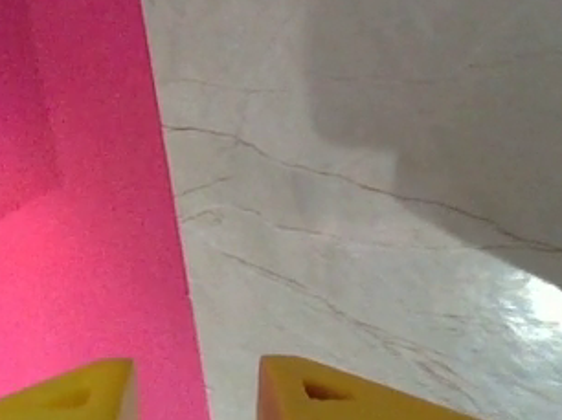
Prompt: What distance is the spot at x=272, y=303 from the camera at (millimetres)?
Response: about 135 millimetres

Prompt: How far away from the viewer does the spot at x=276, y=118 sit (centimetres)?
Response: about 11.7 centimetres

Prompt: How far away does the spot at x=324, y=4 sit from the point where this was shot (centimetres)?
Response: about 10.4 centimetres

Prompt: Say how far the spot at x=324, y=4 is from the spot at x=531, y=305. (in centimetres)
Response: about 5.2 centimetres

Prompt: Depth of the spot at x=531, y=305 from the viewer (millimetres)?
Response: about 109 millimetres

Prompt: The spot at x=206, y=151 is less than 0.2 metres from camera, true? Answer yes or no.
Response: yes

